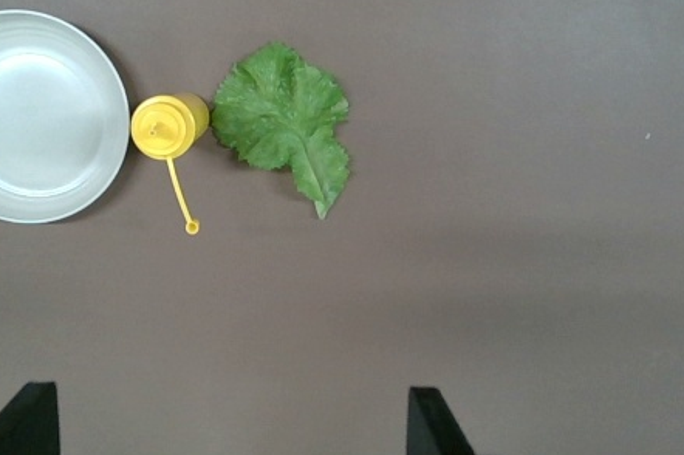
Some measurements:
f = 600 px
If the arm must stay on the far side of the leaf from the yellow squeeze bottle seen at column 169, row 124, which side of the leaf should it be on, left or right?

right

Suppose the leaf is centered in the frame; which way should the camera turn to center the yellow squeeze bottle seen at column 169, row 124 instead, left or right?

left

